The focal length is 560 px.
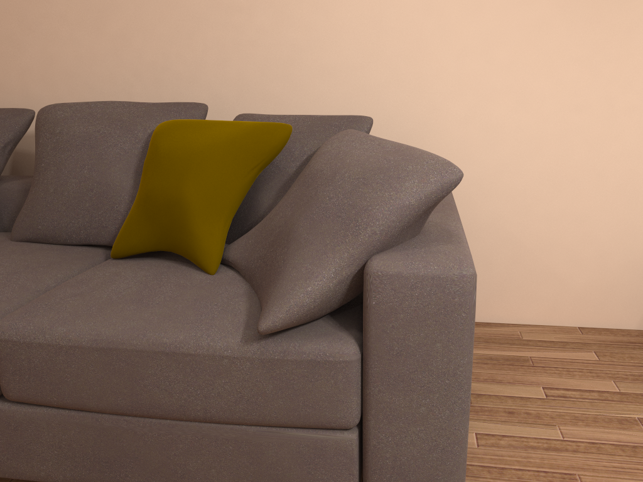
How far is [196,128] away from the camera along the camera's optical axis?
1.99 m

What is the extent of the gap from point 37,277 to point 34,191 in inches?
22.3

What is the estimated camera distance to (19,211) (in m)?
2.53

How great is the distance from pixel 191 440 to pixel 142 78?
1.90 m

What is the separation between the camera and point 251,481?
1498 mm

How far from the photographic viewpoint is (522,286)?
8.88 feet

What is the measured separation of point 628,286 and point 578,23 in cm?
122

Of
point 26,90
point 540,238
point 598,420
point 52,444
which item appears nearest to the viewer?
point 52,444

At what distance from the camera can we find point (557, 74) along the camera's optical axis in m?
2.43

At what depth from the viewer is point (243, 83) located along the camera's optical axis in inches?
105

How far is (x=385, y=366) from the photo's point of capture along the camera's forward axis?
1.34m

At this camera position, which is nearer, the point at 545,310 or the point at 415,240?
the point at 415,240

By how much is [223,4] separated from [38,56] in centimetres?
100

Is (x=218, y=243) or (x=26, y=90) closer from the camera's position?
(x=218, y=243)

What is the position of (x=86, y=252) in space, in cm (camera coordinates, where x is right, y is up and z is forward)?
(-91, -4, 215)

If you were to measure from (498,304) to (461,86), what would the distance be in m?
1.07

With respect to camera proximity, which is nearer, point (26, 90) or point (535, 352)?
point (535, 352)

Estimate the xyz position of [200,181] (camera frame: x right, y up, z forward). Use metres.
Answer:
(-0.39, 0.19, 1.80)

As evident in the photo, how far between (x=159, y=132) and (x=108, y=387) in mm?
957

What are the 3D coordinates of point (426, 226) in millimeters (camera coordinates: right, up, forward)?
(304, 43, 1608)

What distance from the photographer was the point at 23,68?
9.27 feet

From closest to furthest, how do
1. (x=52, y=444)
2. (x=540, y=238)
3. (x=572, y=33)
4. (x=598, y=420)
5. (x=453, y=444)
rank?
(x=453, y=444) < (x=52, y=444) < (x=598, y=420) < (x=572, y=33) < (x=540, y=238)

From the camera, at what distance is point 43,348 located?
1.48 metres
